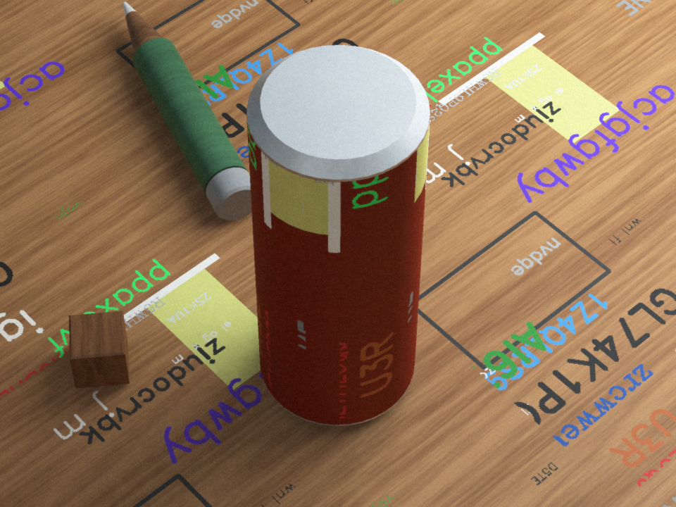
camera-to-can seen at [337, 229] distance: 0.527m
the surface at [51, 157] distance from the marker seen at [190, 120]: 0.056m
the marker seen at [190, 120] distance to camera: 0.676m
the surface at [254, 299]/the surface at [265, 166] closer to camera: the surface at [265, 166]
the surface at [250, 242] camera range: 0.662m
